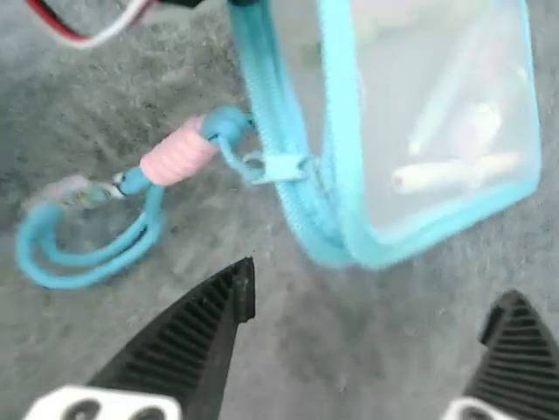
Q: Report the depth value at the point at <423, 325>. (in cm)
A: Approximately 24.6 cm.
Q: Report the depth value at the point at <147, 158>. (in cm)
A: Approximately 18.8 cm.
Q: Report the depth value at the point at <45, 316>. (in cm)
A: Approximately 18.4 cm.
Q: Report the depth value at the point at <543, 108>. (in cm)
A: Approximately 27.6 cm.
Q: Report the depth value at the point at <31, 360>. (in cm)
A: Approximately 18.3 cm.
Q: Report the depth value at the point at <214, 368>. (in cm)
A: Approximately 9.5 cm.
